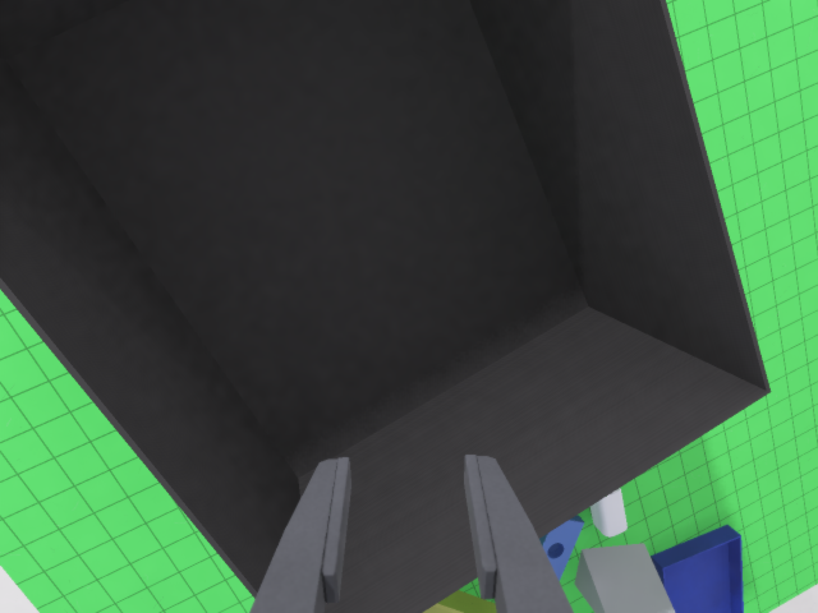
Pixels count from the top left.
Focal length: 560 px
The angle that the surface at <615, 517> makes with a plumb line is 89 deg.
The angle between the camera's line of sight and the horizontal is 69 deg.
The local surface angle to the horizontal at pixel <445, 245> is 0 deg.
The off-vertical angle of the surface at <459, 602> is 0 deg.
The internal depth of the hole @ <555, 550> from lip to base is 0.3 in.
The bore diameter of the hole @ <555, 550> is 0.6 in.
